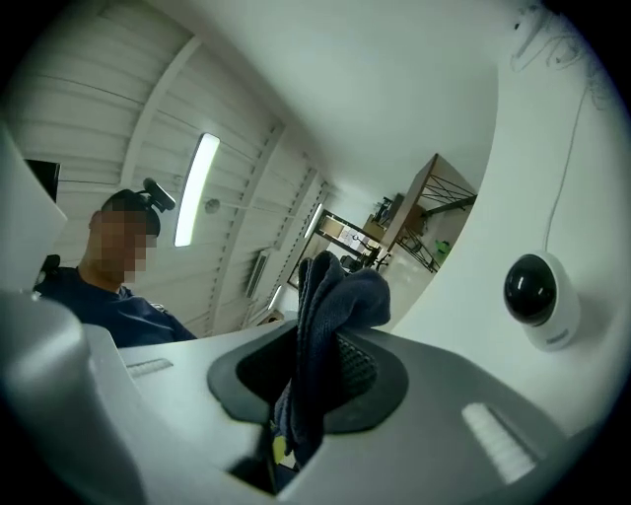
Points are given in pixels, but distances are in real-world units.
* **point (317,308) to point (296,173) straight line:** 137.0 inches
* **point (338,128) distance from viewpoint:** 56.4 inches
* **point (434,322) depth from viewpoint:** 10.4 inches
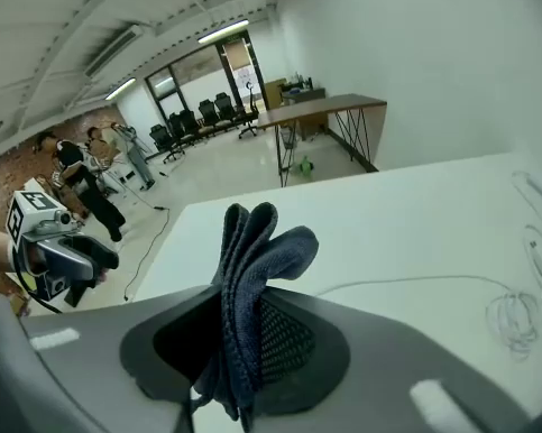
* **point (132,241) to point (191,256) straight line:** 84.7 inches
* **point (207,146) distance from viewpoint:** 143.5 inches
* **point (240,297) depth from viewpoint:** 3.6 inches
